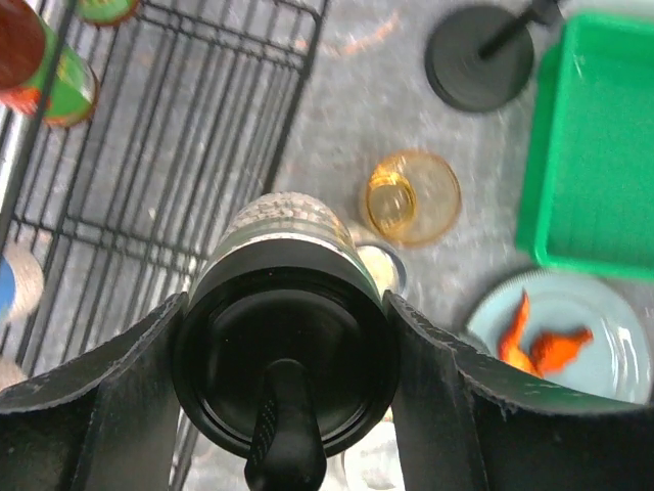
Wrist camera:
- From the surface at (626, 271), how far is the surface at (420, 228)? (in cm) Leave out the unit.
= 19.8
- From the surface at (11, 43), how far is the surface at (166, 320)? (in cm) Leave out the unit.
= 17.9
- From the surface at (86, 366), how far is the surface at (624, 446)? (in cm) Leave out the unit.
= 8.5
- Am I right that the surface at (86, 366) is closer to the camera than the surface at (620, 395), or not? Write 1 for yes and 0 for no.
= 1
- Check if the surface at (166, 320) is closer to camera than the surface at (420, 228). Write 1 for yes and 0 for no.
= 1
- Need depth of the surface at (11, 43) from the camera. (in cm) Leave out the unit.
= 19.5
